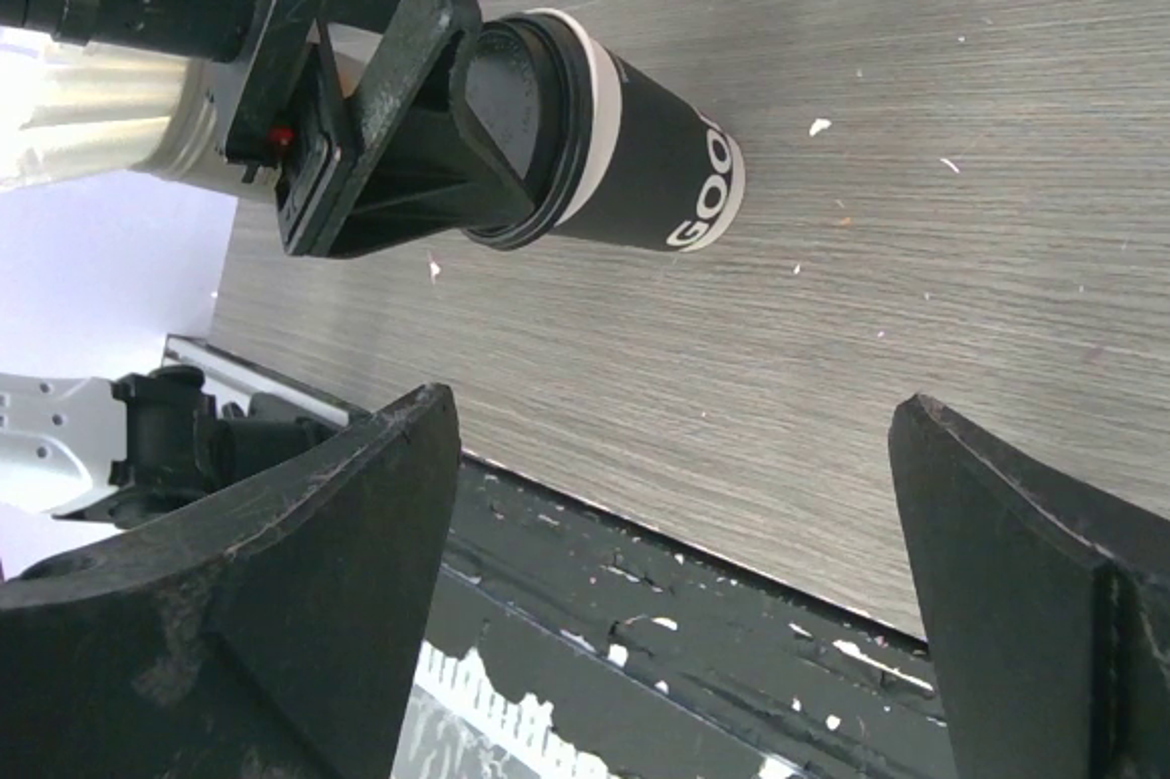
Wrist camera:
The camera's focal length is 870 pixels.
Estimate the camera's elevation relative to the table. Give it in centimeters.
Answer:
31.0 cm
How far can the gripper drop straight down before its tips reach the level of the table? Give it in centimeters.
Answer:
19.6 cm
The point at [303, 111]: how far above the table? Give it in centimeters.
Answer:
20.3 cm
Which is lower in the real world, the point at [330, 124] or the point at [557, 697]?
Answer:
the point at [557, 697]
